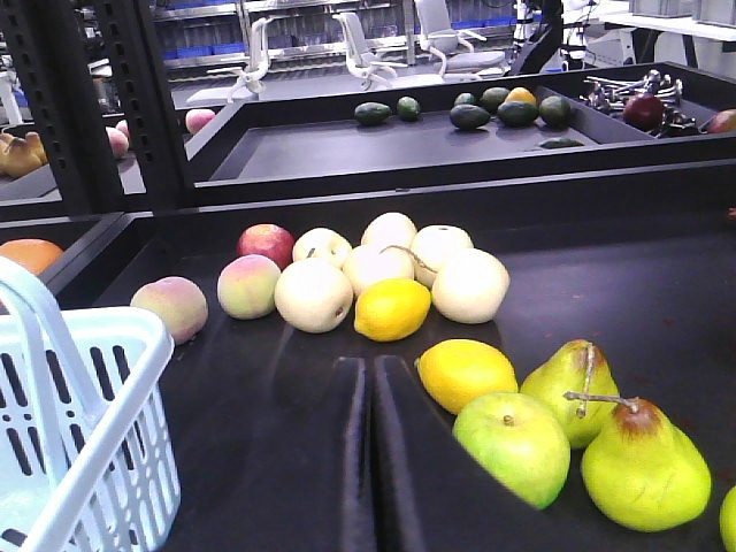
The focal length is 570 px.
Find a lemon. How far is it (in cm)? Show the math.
Pixel: (392, 307)
Edge pixels: (355, 309), (428, 309)
Span in the image = 428 - 355 = 73 px
Actual span ~ 7.8 cm
Distance from the camera = focal length * actual span / span in the image = 570 * 7.8 / 73 = 60.9 cm
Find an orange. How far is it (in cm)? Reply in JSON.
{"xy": [35, 253], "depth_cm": 73.6}
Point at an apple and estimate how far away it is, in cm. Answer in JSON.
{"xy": [510, 431], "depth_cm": 38.4}
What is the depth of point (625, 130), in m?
1.09
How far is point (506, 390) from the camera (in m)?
0.46
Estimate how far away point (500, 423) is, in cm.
39.6
